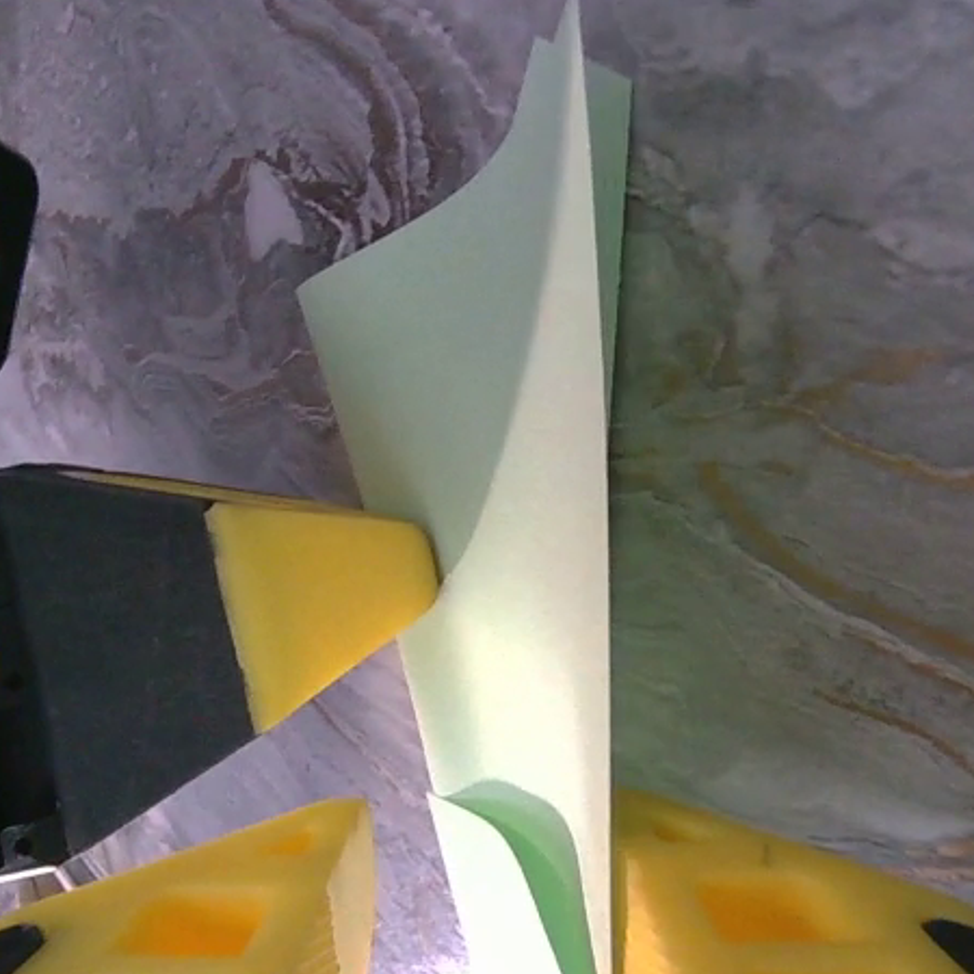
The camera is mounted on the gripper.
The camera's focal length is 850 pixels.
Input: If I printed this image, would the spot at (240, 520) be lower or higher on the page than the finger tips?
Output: higher
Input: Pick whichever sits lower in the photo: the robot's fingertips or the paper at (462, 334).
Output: the robot's fingertips
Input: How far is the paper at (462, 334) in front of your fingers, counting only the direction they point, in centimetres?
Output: about 5.7 centimetres
